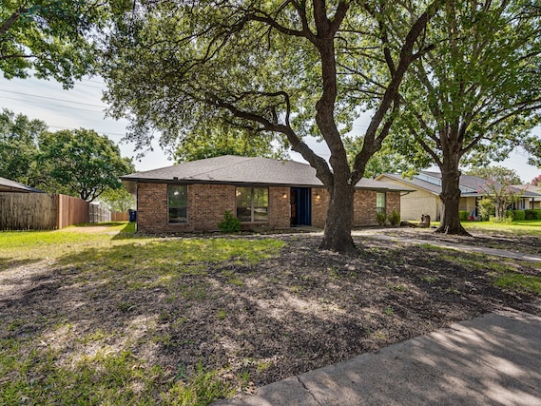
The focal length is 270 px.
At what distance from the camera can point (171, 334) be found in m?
2.84

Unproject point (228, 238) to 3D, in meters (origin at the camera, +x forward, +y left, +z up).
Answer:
(10.36, 1.59, -1.35)

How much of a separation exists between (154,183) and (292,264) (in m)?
8.35

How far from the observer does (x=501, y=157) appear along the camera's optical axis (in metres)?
14.2

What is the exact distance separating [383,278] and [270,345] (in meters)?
3.07

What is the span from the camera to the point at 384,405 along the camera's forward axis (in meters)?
1.87

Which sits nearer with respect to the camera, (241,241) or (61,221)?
(241,241)

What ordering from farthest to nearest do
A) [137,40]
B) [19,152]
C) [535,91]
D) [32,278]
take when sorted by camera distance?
[19,152] > [535,91] > [137,40] > [32,278]

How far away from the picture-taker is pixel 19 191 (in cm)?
1631

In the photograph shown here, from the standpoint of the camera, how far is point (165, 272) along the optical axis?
5212 mm

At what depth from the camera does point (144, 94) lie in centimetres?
731

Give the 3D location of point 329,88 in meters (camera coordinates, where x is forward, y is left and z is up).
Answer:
(6.99, -1.55, 2.98)

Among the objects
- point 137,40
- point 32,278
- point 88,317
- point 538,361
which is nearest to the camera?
point 538,361

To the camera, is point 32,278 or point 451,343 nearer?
point 451,343

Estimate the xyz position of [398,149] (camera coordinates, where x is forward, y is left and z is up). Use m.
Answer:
(13.54, -6.57, 2.72)

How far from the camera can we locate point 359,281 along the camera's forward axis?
464 cm

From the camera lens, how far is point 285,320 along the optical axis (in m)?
3.16

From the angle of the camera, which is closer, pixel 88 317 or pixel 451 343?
pixel 451 343

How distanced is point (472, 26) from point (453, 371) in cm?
595

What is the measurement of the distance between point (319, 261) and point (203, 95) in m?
5.85

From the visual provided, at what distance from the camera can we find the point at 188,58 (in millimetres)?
7625

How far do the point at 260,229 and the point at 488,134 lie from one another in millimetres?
11800

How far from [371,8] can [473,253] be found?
698 centimetres
